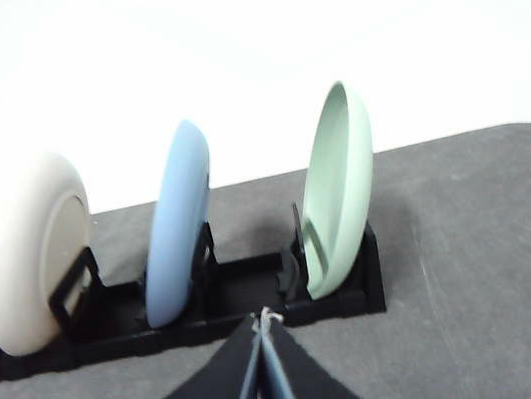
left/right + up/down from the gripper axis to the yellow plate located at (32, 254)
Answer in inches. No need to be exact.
Left 8 in and down 3 in

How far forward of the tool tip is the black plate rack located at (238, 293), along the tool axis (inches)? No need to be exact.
Approx. 12 in

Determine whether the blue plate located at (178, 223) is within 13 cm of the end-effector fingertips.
No

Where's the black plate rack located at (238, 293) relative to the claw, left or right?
Left

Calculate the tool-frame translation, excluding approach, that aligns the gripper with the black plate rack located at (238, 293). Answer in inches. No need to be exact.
Left 1 in and down 6 in

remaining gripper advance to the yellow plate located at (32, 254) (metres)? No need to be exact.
Approx. 0.23 m

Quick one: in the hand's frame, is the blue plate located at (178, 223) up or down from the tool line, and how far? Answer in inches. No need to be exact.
Down 2 in

